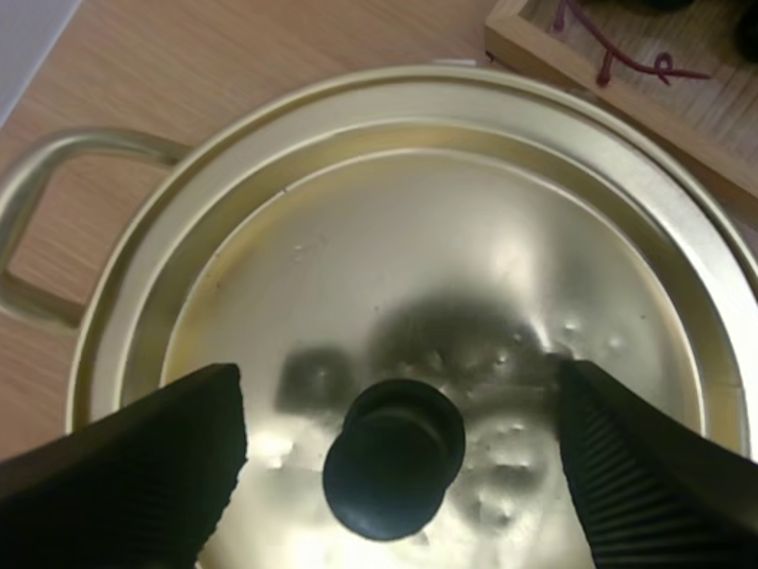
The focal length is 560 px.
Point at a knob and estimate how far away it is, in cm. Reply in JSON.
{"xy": [393, 459], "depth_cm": 10.3}
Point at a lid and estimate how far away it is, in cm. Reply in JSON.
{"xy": [422, 247], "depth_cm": 13.4}
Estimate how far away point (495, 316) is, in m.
0.130
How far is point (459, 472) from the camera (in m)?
0.125
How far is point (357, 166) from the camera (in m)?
0.139
